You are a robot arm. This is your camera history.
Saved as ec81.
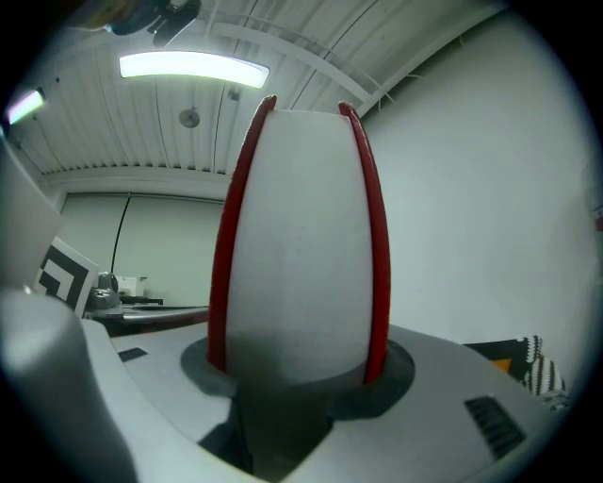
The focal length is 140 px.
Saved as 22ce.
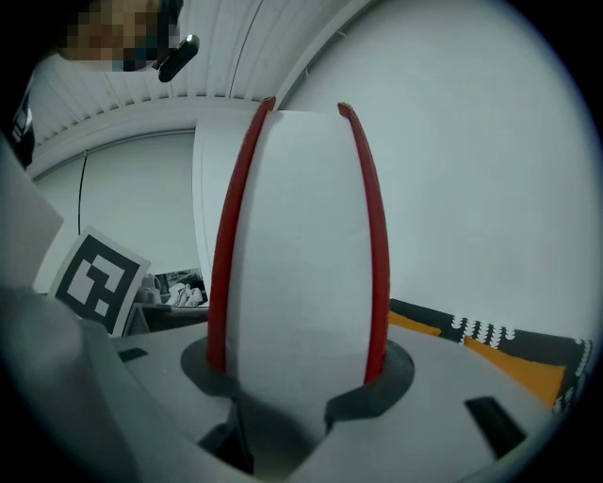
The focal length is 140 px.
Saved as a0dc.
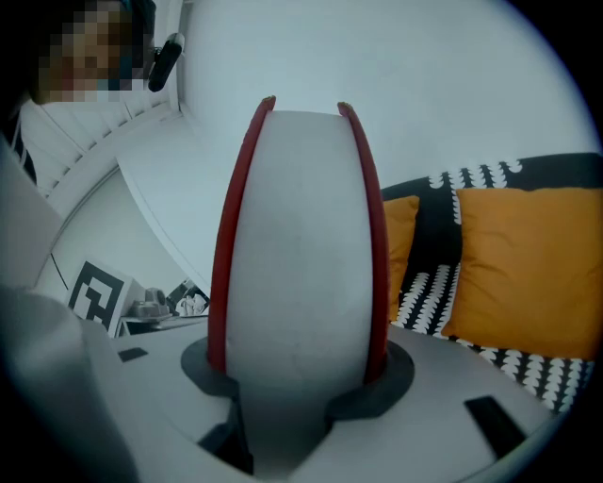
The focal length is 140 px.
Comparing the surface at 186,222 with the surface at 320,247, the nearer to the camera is the surface at 320,247.
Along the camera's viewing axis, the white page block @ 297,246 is 6.1 centimeters out.
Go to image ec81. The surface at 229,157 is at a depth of 171.7 centimeters.
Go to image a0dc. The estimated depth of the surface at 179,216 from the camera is 122.9 centimeters.
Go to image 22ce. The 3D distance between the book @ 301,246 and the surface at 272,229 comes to 1.6 centimeters.
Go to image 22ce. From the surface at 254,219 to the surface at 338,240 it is 4.2 centimeters.
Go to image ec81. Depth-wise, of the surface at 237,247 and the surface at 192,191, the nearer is the surface at 237,247.
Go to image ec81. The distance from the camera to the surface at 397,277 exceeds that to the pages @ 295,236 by 89.7 centimeters.
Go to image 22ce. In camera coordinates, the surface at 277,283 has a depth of 6.1 centimeters.
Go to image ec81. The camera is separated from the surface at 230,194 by 6.6 centimeters.
